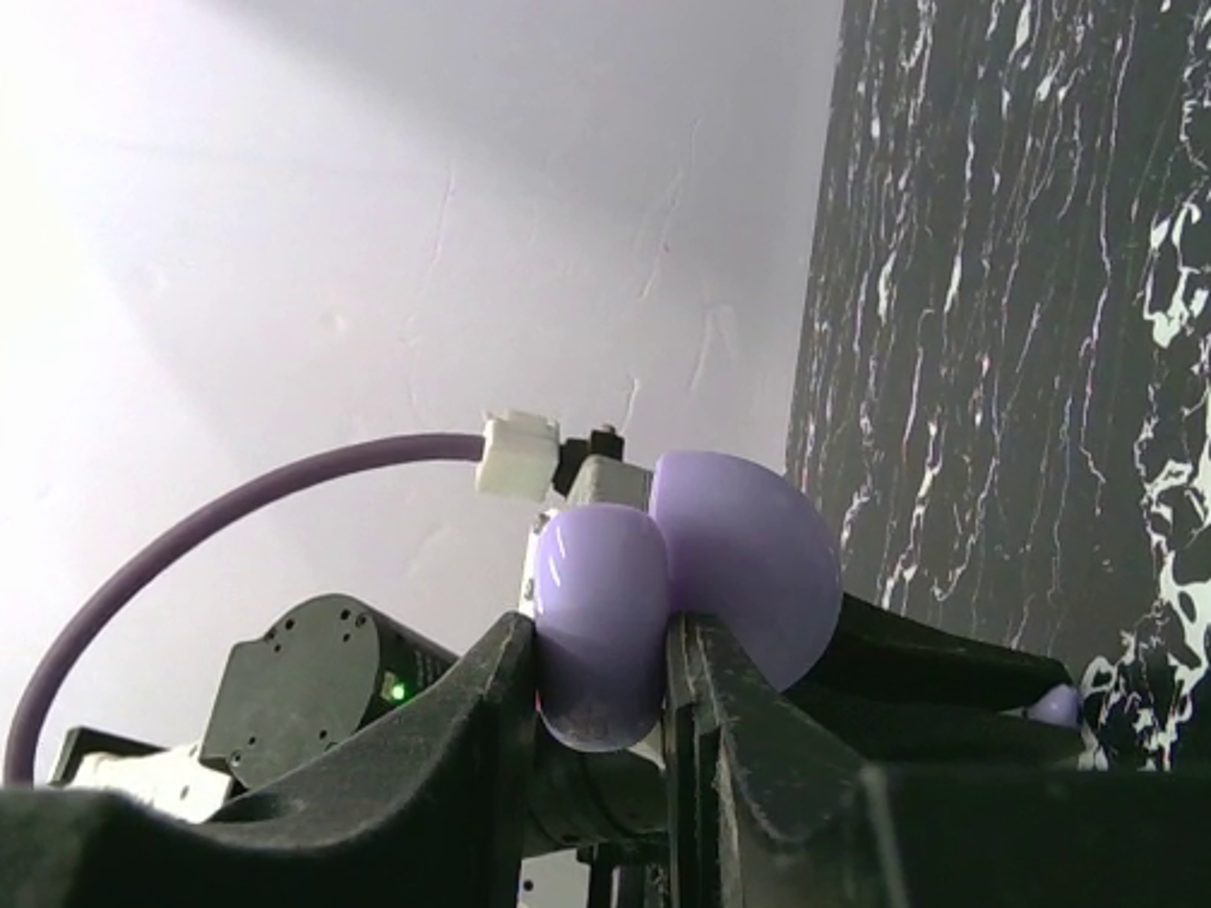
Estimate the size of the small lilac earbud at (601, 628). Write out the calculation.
True size ≈ 3.6 cm
Edge pixels: (601, 505), (601, 750)
Size in the image = 750 − 505 = 245 px
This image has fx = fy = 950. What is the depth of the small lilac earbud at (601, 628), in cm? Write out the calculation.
Depth = focal length × true size ÷ size in the image = 950 × 3.6 ÷ 245 = 14.0 cm
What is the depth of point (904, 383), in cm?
51.2
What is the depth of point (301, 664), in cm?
25.4
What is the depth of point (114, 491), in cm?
85.7
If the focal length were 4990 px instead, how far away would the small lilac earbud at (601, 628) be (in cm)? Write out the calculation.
Depth = focal length × true size ÷ size in the image = 4990 × 3.6 ÷ 245 = 73.3 cm
